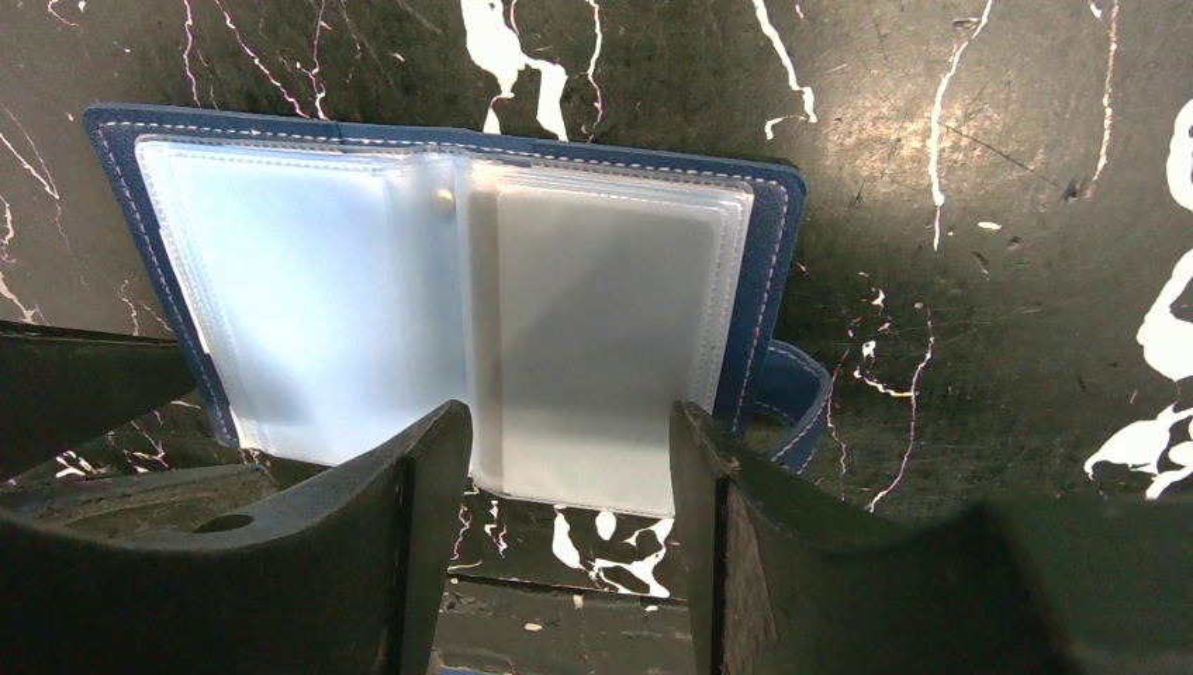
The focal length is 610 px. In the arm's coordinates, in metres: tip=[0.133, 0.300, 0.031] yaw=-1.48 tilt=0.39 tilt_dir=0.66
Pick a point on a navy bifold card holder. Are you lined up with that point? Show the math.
Navy bifold card holder: pixel (400, 267)
Spot straight below the gripper: (570, 402)
Offset right in the picture ≈ -0.039 m
Offset up in the picture ≈ 0.036 m
Picture right, in the arm's axes = (cos(yaw), sin(yaw)) = (cos(-1.48), sin(-1.48)) = (0.091, -0.996)
Picture up, in the arm's axes = (-sin(yaw), cos(yaw)) = (0.996, 0.091)
Move = offset right * picture right + offset up * picture up = -0.039 * (0.091, -0.996) + 0.036 * (0.996, 0.091) = (0.032, 0.042) m
Target = tip + move = (0.133, 0.300) + (0.032, 0.042) = (0.165, 0.342) m
Length of the move = sqrt(0.032^2 + 0.042^2) = 0.053 m
Lined up (within 0.02 m)? 0.053 >= 0.02, so no
